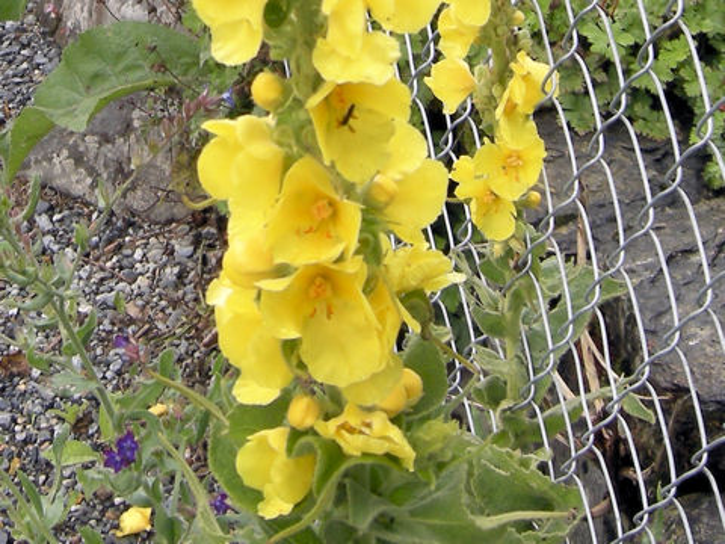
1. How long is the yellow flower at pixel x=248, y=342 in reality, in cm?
I'd guess 4.7 cm.
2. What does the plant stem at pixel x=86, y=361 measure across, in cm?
0.4 cm wide.
